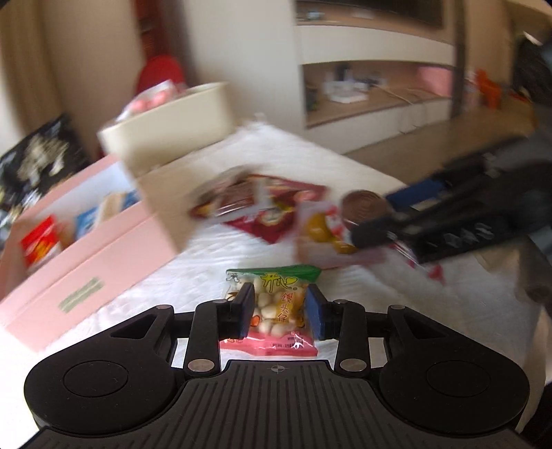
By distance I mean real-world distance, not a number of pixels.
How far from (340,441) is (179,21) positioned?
118.1cm

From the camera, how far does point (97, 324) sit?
0.174m

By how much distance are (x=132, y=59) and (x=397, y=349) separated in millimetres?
912

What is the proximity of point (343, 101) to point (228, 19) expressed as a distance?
919 mm

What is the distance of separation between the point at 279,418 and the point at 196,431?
18 mm

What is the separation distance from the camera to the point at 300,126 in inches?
45.62

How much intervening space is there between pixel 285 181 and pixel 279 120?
91.6cm

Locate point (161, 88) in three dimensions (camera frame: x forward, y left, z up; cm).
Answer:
(37.2, 20.0, 24.3)

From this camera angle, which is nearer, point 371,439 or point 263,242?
point 371,439

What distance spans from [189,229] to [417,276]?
21.4cm

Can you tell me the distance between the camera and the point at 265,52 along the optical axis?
0.876m

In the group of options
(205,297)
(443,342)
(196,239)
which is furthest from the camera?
(196,239)

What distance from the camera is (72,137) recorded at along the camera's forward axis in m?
0.291

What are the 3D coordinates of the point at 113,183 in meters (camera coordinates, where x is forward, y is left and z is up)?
(0.315, 0.234, 0.065)

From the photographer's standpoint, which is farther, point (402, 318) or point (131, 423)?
point (402, 318)

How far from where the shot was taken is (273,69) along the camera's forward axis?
36.86 inches

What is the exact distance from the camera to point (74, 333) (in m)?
0.167

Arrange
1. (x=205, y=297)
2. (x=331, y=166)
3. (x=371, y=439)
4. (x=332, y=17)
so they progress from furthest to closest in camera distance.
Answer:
(x=332, y=17) → (x=331, y=166) → (x=205, y=297) → (x=371, y=439)

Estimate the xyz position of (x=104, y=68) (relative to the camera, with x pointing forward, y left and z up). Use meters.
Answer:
(0.540, 0.521, 0.484)

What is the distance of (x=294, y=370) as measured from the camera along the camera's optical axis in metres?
0.059

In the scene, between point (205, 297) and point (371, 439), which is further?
point (205, 297)

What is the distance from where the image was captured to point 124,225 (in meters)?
0.180

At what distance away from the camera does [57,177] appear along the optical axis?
0.295 metres
